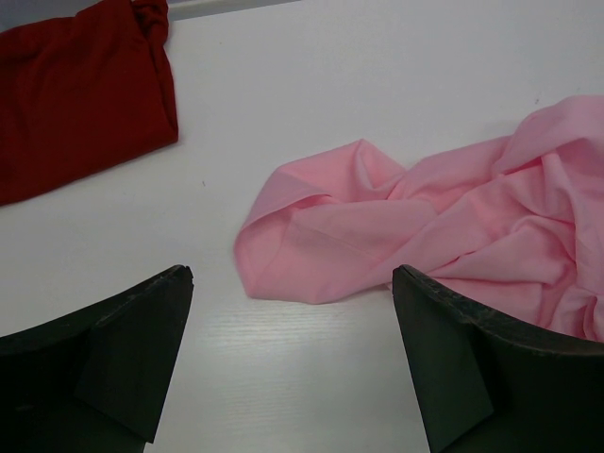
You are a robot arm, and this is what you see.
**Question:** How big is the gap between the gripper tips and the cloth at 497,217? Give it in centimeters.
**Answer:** 25.1

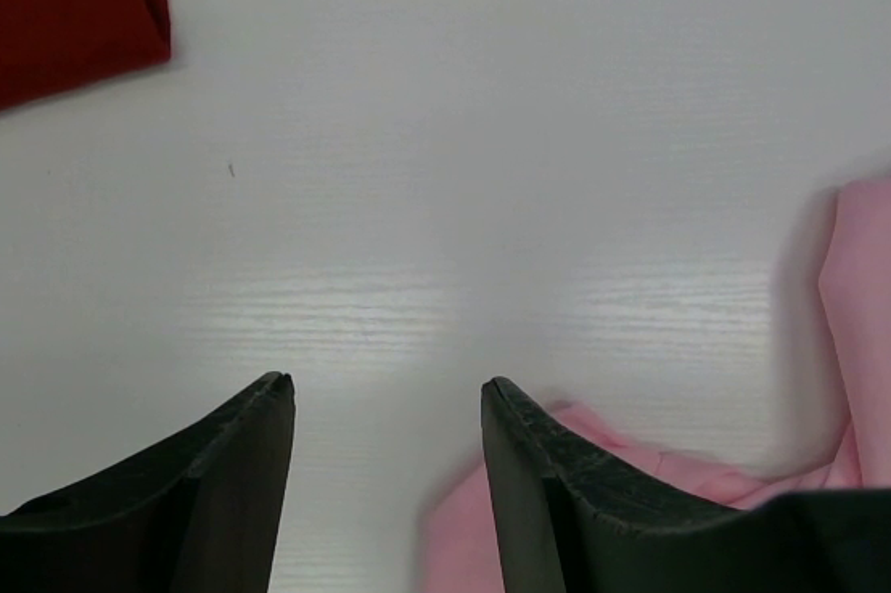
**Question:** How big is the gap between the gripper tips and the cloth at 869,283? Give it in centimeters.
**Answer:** 24.7

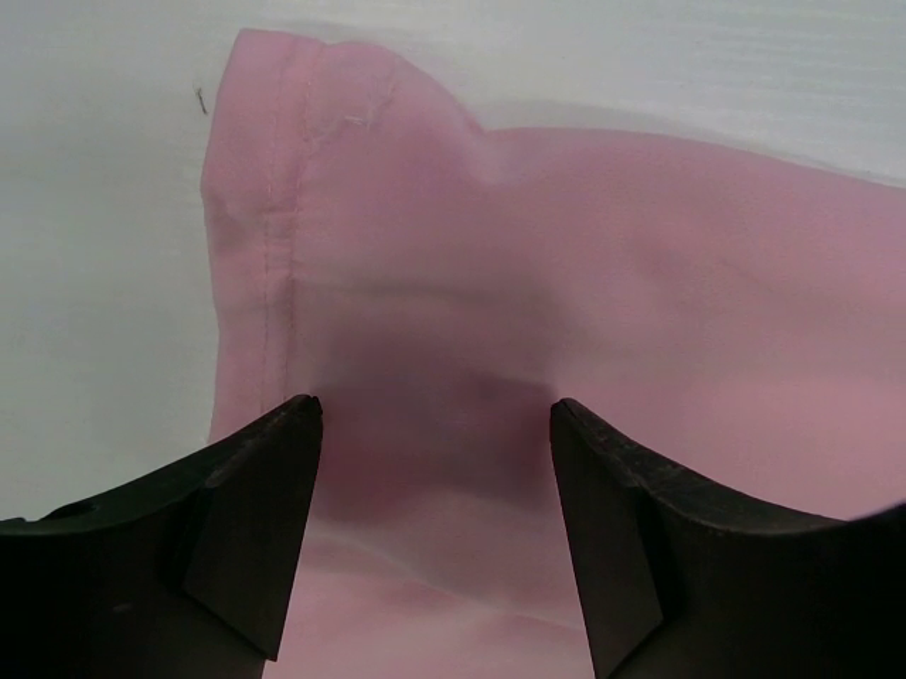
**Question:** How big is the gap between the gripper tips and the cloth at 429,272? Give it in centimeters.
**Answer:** 3.6

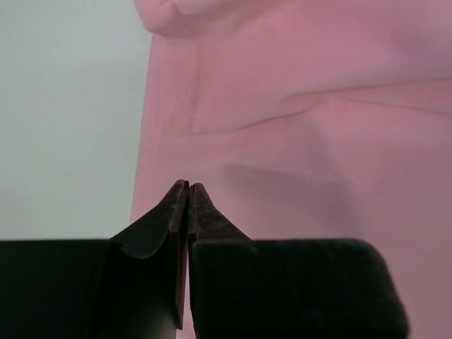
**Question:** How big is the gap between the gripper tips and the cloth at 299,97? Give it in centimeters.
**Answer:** 7.2

